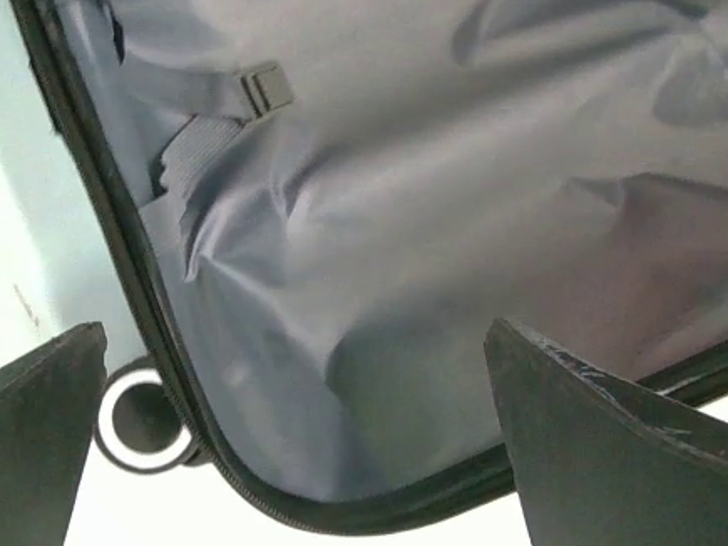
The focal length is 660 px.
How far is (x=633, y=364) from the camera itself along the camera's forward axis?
290 millimetres

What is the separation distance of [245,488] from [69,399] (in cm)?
13.9

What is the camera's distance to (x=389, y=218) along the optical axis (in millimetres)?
347

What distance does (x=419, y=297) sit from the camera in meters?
0.353

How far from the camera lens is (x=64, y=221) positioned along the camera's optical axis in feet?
1.108

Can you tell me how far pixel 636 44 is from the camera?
362mm

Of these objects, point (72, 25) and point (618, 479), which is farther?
point (72, 25)

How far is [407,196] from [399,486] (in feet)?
0.490

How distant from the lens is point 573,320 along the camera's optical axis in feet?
1.078

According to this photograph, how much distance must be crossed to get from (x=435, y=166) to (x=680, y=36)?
0.149m

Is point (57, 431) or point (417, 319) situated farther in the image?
point (417, 319)

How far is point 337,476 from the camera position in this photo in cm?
27.5

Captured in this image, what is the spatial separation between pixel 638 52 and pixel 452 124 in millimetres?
108

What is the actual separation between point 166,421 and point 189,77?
0.575ft

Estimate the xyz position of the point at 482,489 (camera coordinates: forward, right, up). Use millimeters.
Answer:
(262, 45, -84)

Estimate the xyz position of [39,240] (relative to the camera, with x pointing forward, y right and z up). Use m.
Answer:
(0.336, -0.175, 0.017)

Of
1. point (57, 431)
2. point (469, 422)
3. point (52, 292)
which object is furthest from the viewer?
point (52, 292)

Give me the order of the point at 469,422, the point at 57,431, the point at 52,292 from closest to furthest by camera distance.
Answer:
the point at 57,431, the point at 469,422, the point at 52,292

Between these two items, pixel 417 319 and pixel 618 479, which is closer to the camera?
pixel 618 479

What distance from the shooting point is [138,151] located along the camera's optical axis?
269mm

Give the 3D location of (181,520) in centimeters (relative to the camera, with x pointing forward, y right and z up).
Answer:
(35.4, -10.0, -13.5)

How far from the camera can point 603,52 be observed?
1.186ft

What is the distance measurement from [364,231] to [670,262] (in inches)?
5.97
